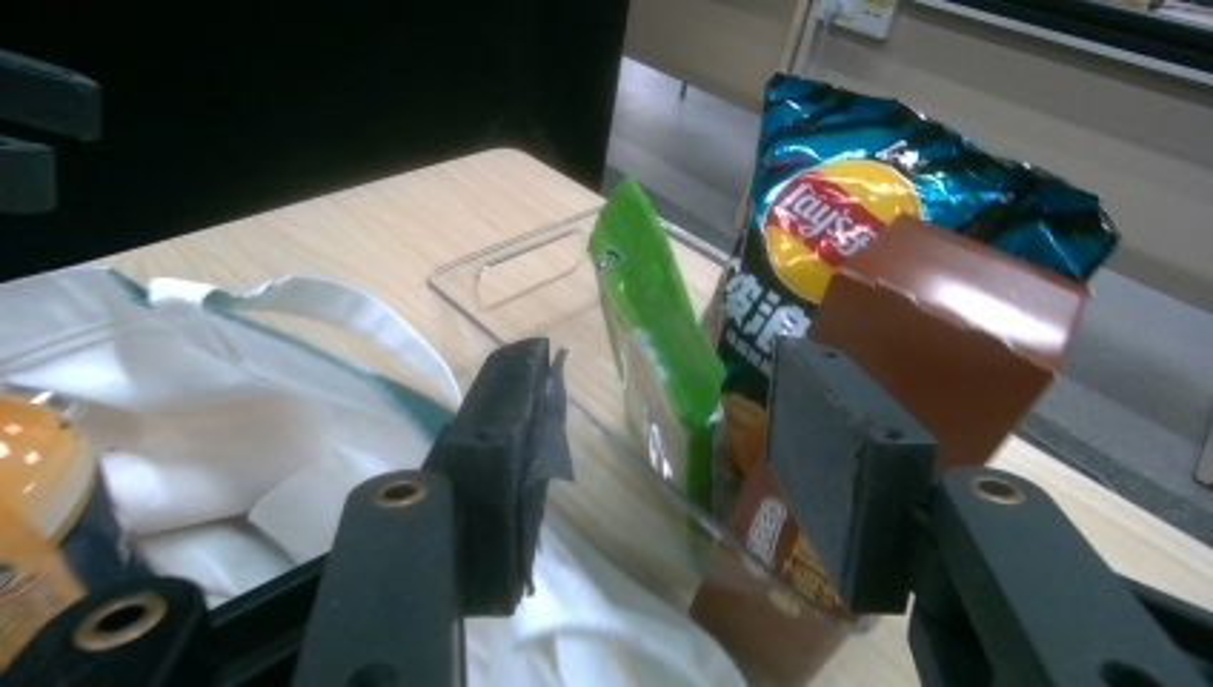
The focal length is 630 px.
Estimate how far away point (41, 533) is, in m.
0.160
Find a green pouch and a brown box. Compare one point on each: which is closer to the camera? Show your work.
Green pouch: pixel (659, 344), depth ≈ 21.6 cm
Brown box: pixel (928, 336), depth ≈ 14.6 cm
Compare the depths: 14.6 < 21.6
Closer: brown box
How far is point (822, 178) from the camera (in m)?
0.241
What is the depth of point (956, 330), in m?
0.141
